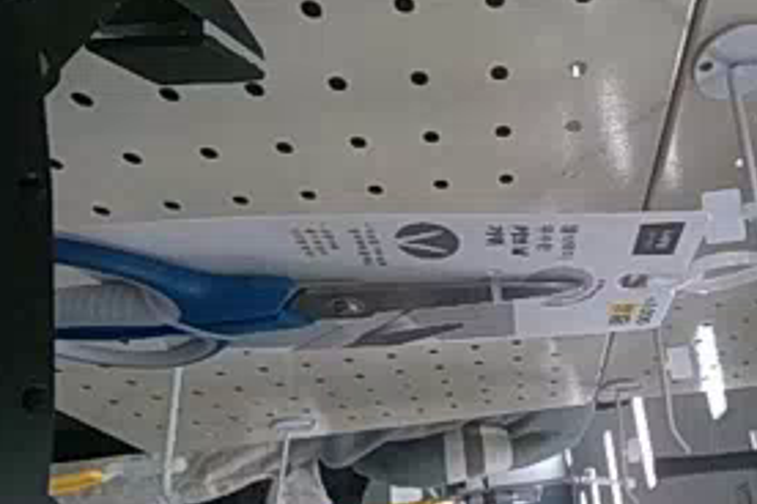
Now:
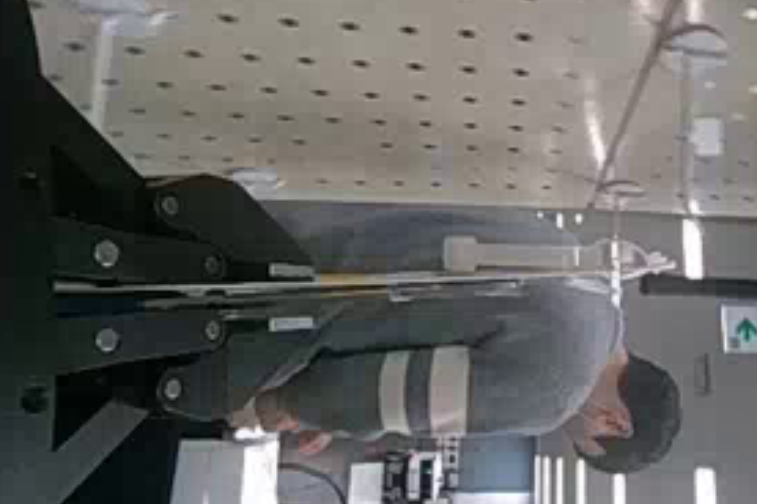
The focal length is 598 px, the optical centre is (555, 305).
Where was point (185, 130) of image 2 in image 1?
[235, 400]
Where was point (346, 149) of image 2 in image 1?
[373, 393]
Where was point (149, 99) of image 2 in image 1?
[207, 384]
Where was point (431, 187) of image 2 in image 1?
[449, 409]
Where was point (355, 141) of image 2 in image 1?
[380, 387]
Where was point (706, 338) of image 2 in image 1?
hidden
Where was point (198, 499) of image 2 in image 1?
out of view
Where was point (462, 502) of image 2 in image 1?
out of view
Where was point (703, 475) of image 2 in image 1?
out of view
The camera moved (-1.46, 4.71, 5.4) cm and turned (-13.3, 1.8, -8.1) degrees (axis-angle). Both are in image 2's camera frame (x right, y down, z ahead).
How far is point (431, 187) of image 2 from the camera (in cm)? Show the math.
Match in image 1: (449, 409)
Lens distortion: small
With the camera's turn undone = (449, 409) rotated by (13.3, -1.8, 8.1) degrees = (427, 253)
Shift in y = 253 - 187 = 66 px
Pixels from centre = 253 - 305 = -52 px
Depth = (focal length * move down - pixels from centre * move ahead) / shift = (598 * 4.71 - (-52) * 5.4) / 66 = (2816.58 - (-280.8)) / 66 = 3097.38 / 66 = 46.9 cm
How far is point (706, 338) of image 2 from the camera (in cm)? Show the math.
Match in image 1: hidden, so can't triangulate
Depth by eye ~ 332.1 cm
